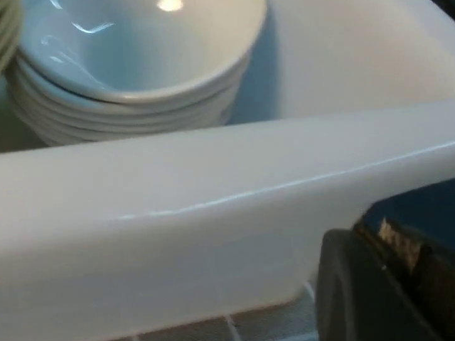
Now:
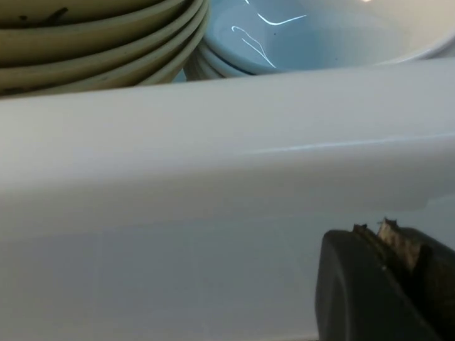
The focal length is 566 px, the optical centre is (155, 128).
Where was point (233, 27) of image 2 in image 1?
[47, 38]
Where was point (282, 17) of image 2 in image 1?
[96, 24]
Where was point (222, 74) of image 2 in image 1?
[38, 89]
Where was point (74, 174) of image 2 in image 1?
out of view
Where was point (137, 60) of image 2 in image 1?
out of view
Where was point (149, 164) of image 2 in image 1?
out of view
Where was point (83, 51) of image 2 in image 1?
out of view
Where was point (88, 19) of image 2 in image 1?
out of view
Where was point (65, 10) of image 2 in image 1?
out of view
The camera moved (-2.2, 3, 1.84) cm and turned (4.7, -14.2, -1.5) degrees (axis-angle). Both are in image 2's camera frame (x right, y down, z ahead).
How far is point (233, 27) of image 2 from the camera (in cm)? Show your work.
Match in image 1: (47, 38)
Lens distortion: small
Without the rotation = (47, 38) rotated by (-4.7, 14.2, 1.5) degrees = (191, 85)
Parallax in y = 85 − 27 = 58 px
Pixels from centre = 85 − 128 = -43 px
Depth = (focal length × move down − pixels from centre × move ahead) / parallax = (566 × 3 − (-43) × 1.84) / 58 = (1698 − (-79.12)) / 58 = 1777.12 / 58 = 30.6 cm
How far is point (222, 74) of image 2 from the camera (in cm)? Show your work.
Match in image 1: (38, 89)
Lens distortion: small
Without the rotation = (38, 89) rotated by (-4.7, 14.2, 1.5) degrees = (181, 135)
Parallax in y = 135 − 74 = 61 px
Pixels from centre = 135 − 128 = 7 px
Depth = (focal length × move down − pixels from centre × move ahead) / parallax = (566 × 3 − 7 × 1.84) / 61 = (1698 − 12.88) / 61 = 1685.12 / 61 = 27.6 cm
